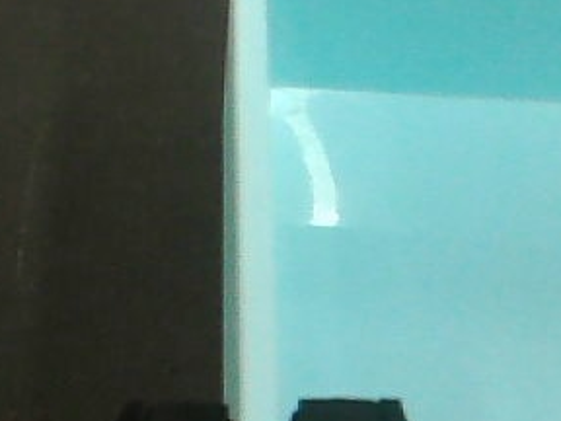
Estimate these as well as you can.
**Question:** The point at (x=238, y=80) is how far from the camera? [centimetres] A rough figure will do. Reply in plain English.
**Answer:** The camera is 11 cm from the point at (x=238, y=80).

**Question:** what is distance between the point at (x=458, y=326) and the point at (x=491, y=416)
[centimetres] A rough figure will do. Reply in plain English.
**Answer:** Somewhere around 2 cm.

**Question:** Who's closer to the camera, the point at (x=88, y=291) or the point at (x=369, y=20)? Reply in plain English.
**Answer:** The point at (x=369, y=20) is nearer.

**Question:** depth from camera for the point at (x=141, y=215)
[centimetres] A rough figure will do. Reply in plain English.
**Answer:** Estimated at 37 cm.

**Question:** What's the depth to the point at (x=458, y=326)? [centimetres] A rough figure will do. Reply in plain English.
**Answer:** Depth: 22 cm.

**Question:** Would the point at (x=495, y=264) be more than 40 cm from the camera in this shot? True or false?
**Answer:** False

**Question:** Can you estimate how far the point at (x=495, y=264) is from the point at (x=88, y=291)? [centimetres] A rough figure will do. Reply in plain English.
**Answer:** roughly 17 cm

